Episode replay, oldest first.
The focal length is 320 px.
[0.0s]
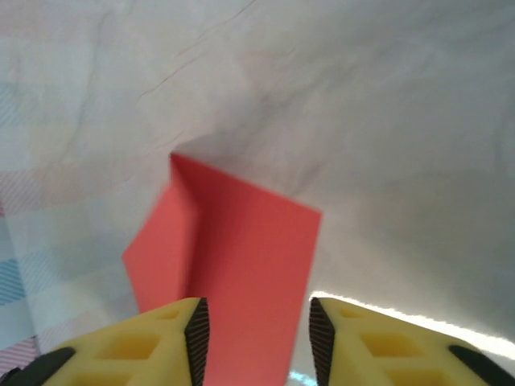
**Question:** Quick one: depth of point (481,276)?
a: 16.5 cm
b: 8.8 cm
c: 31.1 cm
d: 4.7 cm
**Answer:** b: 8.8 cm

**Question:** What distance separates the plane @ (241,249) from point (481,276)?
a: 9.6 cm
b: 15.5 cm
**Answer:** a: 9.6 cm

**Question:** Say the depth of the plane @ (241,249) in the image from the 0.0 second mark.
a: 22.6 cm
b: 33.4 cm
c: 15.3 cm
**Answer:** c: 15.3 cm

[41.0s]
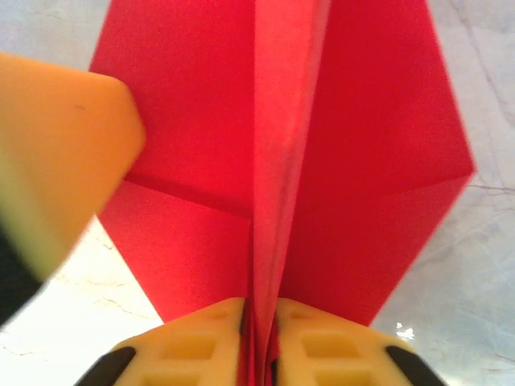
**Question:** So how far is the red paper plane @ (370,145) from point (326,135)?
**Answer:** 1.1 cm

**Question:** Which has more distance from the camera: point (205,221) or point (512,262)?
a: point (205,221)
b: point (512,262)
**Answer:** a: point (205,221)

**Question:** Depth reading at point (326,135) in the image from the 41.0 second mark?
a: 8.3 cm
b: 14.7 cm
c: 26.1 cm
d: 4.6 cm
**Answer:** a: 8.3 cm

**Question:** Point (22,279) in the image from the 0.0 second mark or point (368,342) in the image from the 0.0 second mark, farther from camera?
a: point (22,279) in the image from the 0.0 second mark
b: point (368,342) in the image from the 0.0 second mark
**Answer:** a: point (22,279) in the image from the 0.0 second mark

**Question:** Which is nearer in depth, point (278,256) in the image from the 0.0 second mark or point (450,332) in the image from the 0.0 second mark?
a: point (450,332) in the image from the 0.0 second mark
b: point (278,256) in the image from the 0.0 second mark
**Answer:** a: point (450,332) in the image from the 0.0 second mark

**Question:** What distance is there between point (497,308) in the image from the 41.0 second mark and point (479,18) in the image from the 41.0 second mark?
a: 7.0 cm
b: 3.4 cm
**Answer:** a: 7.0 cm

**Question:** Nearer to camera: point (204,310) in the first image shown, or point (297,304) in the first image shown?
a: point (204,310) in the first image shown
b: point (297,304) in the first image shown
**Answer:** a: point (204,310) in the first image shown

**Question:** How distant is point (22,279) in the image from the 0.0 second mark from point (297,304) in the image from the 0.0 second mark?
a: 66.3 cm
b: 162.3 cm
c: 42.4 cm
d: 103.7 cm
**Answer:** a: 66.3 cm

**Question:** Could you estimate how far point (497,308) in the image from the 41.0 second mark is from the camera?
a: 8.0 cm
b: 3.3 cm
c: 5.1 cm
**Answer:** a: 8.0 cm

